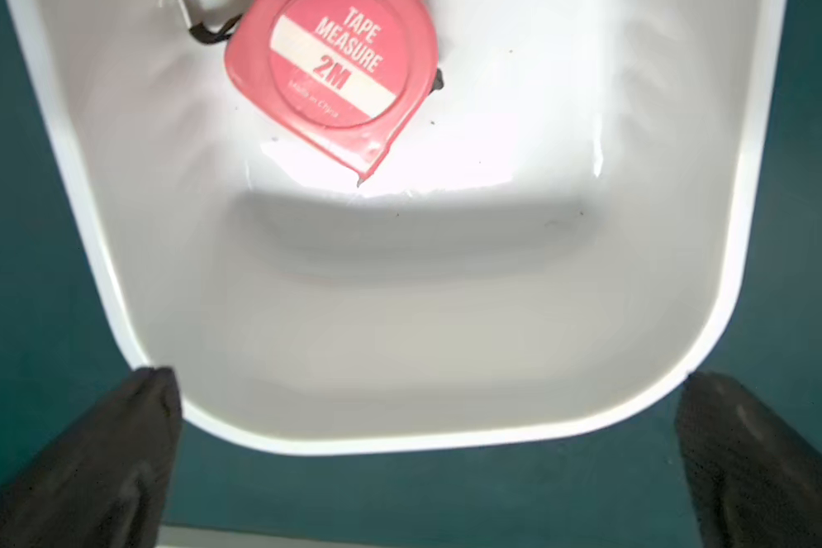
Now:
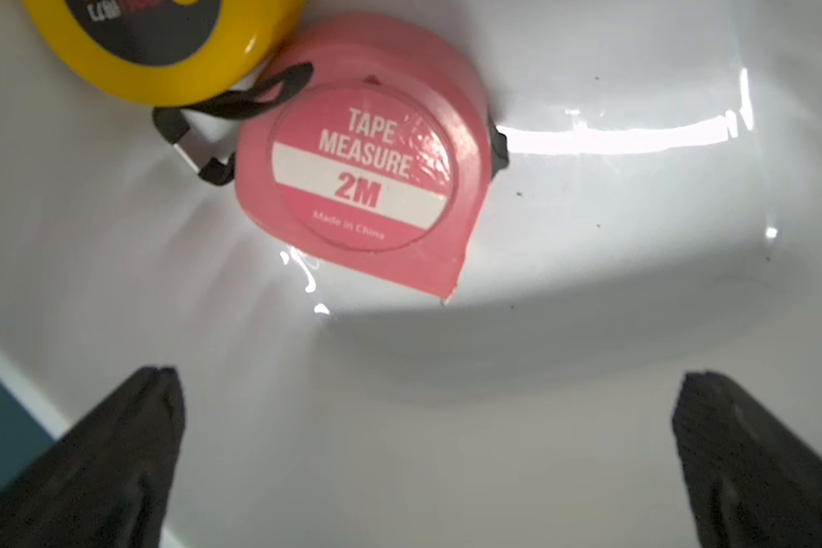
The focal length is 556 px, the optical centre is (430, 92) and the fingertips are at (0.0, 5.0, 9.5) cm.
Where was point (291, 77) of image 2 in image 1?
out of view
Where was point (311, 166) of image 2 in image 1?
[303, 43]
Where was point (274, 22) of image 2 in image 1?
out of view
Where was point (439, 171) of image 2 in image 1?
[397, 75]
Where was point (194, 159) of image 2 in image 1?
[190, 16]
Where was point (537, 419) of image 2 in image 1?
[398, 299]
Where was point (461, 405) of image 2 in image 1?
[337, 286]
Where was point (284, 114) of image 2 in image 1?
out of view
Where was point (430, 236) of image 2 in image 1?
[372, 125]
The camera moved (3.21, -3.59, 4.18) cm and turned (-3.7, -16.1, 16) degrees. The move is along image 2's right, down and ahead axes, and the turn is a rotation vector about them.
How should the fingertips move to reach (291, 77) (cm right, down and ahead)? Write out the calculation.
Match in image 1: out of view, so can't triangulate
Depth ≈ 11.6 cm
Right of the camera = (x - centre x) * depth / focal length = (291 - 430) * 11.6 / 556 = -2.9 cm
Down from the camera = (y - centre y) * depth / focal length = (77 - 92) * 11.6 / 556 = -0.3 cm
Offset = (right, down, depth) - fingertips = (-2.9, -0.3, 11.6) - (0.0, 5.0, 9.5) = (-2.9, -5.3, 2.1) cm
Between the fingers? no
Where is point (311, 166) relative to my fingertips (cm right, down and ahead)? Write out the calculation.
Match in image 1: (303, 43)
Lens distortion: small
Without the rotation = (303, 43) rotated by (3.7, 16.1, -16) degrees = (446, 23)
Shift in y = 23 - 166 = -143 px
Pixels from centre = 23 - 92 = -69 px
Depth = (focal length * move down - pixels from centre * move ahead) / shift = (556 * (-3.59) - (-69) * 4.18) / (-143) = (-1996.04 - (-288.42)) / (-143) = -1707.62 / (-143) = 11.9 cm
Right of the camera = (x - centre x) * depth / focal length = (311 - 430) * 11.9 / 556 = -2.5 cm
Down from the camera = (y - centre y) * depth / focal length = (166 - 92) * 11.9 / 556 = 1.6 cm
Offset = (right, down, depth) - fingertips = (-2.5, 1.6, 11.9) - (0.0, 5.0, 9.5) = (-2.5, -3.4, 2.4) cm
Between the fingers? no
